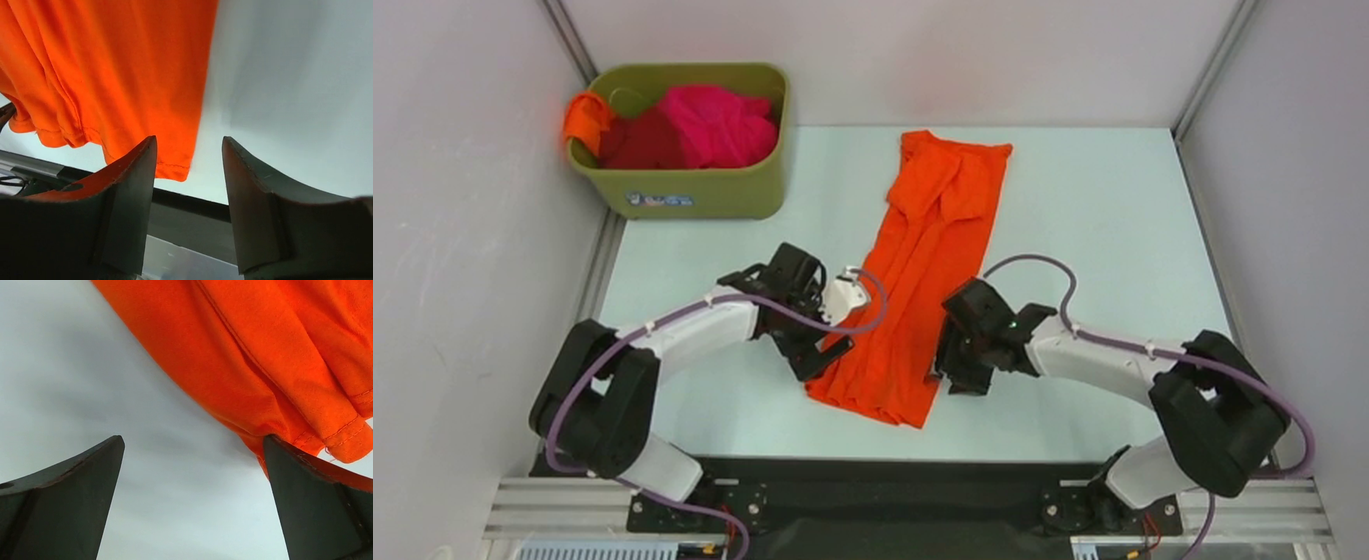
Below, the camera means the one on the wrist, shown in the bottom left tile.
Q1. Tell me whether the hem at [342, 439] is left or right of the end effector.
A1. right

